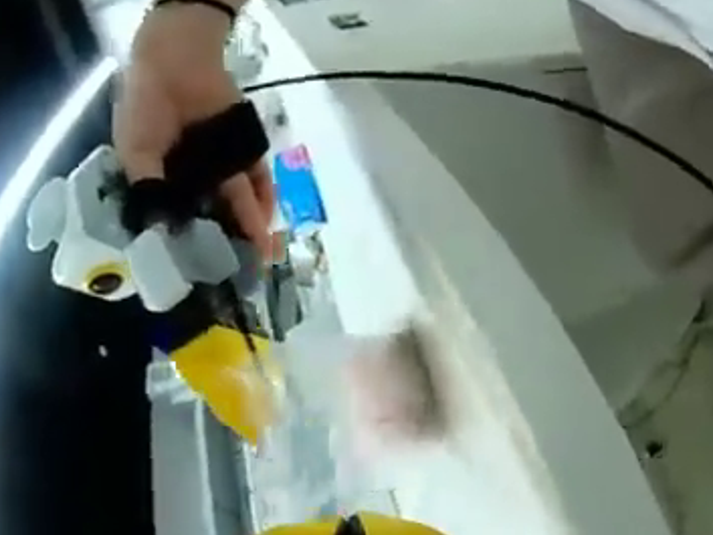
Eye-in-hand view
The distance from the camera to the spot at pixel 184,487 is 2.74m.
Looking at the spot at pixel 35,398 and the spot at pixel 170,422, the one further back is the spot at pixel 170,422.
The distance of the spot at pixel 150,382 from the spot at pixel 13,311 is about 1.17m.
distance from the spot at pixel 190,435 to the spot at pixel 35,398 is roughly 1.29m
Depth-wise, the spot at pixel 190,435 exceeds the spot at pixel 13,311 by 0.79m.
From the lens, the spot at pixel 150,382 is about 2.82m away.
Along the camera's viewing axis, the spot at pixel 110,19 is 3.71m out.
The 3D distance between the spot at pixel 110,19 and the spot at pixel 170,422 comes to 4.42m.
